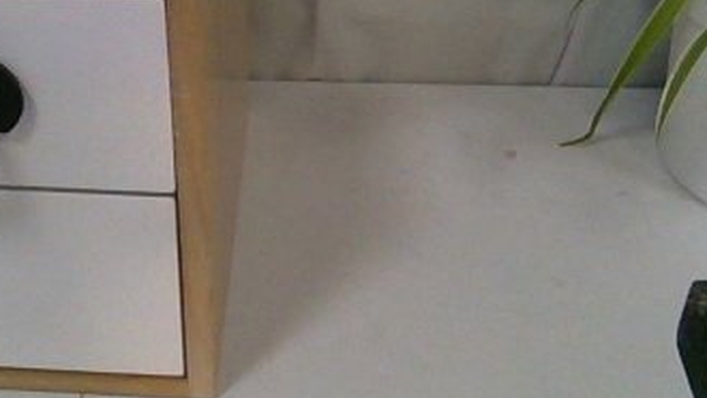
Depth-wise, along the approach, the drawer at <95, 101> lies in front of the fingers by 18 centimetres.
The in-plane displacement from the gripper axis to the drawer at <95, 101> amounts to 6 centimetres left and 8 centimetres down.
